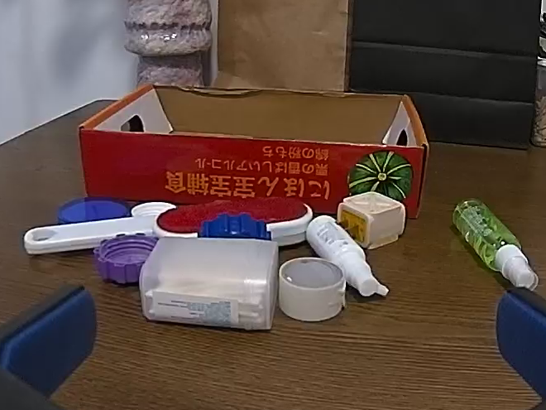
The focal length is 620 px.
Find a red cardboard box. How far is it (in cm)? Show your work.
Position in the image: (165, 143)
Edge pixels: (79, 142), (426, 157)
Span in pixels = √((426 - 79)² + (157 - 142)²) = 347 px
Real span ≈ 32.8 cm
Depth = focal length × real span / span in pixels = 620 × 32.8 / 347 = 58.6 cm
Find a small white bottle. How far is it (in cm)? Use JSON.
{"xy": [327, 237], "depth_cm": 46.6}
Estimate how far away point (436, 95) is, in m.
0.816
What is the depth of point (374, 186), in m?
0.559
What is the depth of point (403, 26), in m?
0.806
